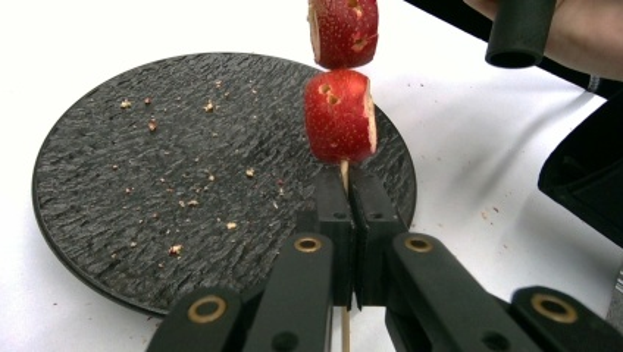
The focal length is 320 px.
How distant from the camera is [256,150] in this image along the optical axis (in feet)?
0.680

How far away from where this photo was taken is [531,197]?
237 mm

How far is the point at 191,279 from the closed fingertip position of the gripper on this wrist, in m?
0.076

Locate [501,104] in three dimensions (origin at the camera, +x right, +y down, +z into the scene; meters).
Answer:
(0.192, -0.073, 0.321)

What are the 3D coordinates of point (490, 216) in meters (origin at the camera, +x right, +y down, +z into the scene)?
(0.121, 0.027, 0.216)

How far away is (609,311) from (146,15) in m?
0.435

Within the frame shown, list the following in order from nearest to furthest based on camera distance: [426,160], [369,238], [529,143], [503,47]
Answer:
[369,238] < [503,47] < [426,160] < [529,143]

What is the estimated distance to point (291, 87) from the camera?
0.250 m

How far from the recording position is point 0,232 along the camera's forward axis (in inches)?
6.04

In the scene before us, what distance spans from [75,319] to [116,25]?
27.1 centimetres

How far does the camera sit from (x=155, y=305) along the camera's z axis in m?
0.123

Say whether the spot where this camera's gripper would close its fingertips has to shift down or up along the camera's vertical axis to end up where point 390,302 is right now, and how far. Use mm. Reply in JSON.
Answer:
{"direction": "down", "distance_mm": 23}

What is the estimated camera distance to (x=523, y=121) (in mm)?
307

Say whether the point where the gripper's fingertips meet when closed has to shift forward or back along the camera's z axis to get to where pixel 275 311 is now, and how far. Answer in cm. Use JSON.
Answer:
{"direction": "back", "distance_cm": 6.0}

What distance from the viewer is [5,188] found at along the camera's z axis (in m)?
0.169

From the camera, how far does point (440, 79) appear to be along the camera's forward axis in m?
0.334

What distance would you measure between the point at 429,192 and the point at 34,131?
0.851 feet

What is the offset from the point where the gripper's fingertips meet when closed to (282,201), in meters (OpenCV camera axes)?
(-0.026, 0.007, 0.070)

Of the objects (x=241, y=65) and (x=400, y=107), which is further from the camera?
(x=400, y=107)

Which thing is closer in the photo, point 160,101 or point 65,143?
point 65,143

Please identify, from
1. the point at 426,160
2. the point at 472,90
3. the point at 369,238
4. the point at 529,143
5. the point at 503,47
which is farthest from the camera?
the point at 472,90

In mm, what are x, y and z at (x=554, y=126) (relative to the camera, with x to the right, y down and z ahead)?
(237, -48, 309)

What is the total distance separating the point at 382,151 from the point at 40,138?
21.5 centimetres

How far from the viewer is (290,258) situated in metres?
0.067

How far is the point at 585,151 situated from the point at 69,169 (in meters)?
0.275

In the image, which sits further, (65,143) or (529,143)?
(529,143)

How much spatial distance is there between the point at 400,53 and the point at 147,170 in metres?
0.298
